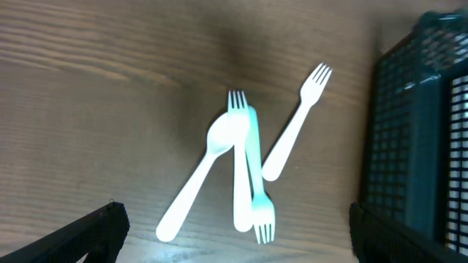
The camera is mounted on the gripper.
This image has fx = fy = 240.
**Question:** how far ahead along the gripper direction is the white fork @ (314, 84)
Measure in inches.
**Answer:** 9.1

**Question:** Is the target, the white fork @ (314, 84), left or right of where the fingers are?
**Answer:** right

